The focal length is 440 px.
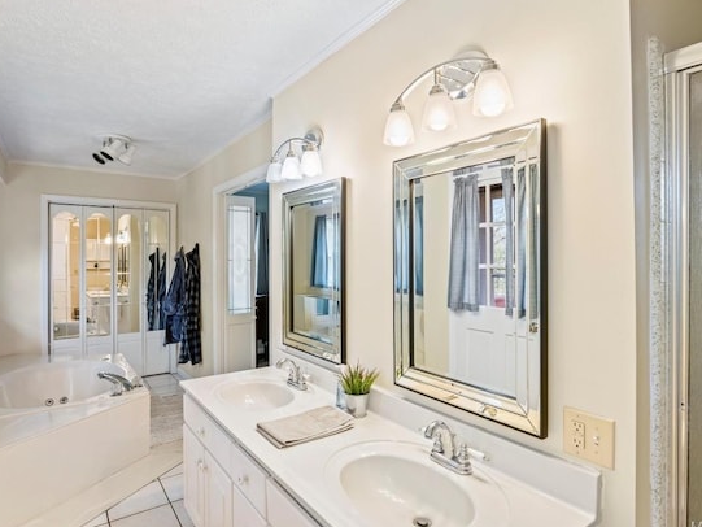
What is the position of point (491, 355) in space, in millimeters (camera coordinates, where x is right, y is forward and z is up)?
(425, 1314, -277)

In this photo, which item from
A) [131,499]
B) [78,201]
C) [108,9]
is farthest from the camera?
[78,201]

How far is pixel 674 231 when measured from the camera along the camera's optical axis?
1.03 m

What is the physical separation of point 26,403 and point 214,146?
2642 mm

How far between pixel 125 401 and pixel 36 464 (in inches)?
23.9

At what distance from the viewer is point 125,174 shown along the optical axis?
16.2 ft

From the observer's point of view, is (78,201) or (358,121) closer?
(358,121)

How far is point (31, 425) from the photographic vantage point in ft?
8.38

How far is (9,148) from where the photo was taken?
3.87 m

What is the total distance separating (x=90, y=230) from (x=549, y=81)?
494cm

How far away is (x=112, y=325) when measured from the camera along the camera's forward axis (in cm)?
488

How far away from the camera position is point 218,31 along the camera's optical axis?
6.09ft

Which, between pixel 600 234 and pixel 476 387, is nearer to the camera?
pixel 600 234

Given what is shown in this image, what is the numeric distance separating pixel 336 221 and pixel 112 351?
4.04 meters

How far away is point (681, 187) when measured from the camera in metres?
1.03

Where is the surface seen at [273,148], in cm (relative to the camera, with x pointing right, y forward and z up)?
(-45, 257, 67)

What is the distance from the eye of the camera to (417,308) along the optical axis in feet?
5.11

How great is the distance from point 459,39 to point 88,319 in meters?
4.81

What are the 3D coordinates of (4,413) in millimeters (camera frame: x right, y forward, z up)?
(-2121, 2715, -919)

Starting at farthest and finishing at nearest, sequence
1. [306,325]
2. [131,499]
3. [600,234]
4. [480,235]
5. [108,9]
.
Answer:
[131,499], [306,325], [108,9], [480,235], [600,234]

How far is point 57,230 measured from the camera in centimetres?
462

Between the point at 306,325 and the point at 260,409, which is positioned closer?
the point at 260,409

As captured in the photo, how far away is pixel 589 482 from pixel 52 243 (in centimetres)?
513
